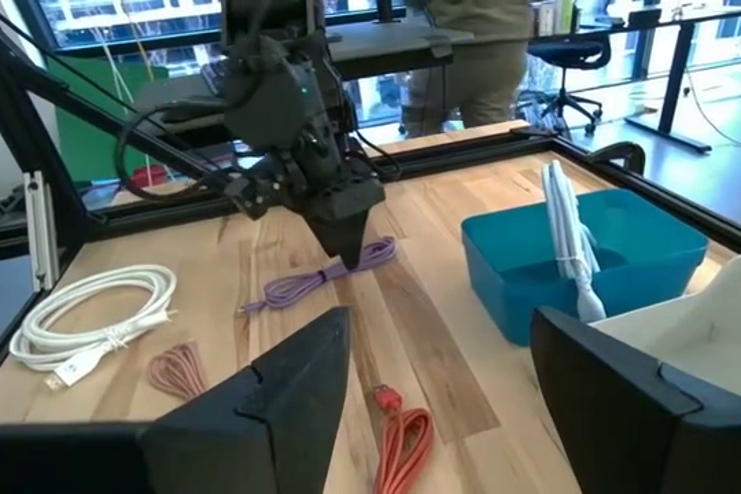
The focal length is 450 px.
Question: sideways move needed to align with the teal bin at (651, 276)?
[A] 190 millimetres to the left [B] 190 millimetres to the right
Answer: B

Question: Checking alignment with the white bin at (730, 334): does the arm go left or right?
[A] left [B] right
Answer: B

Question: How far forward, along the gripper's axis, is the white bin at (730, 334) from the tips of the jaws?
[A] 98 millimetres [B] 205 millimetres
Answer: B

Question: Distance the end effector must still advance to draw level with the teal bin at (651, 276)?
[A] 165 millimetres [B] 334 millimetres [C] 235 millimetres [D] 475 millimetres
Answer: C

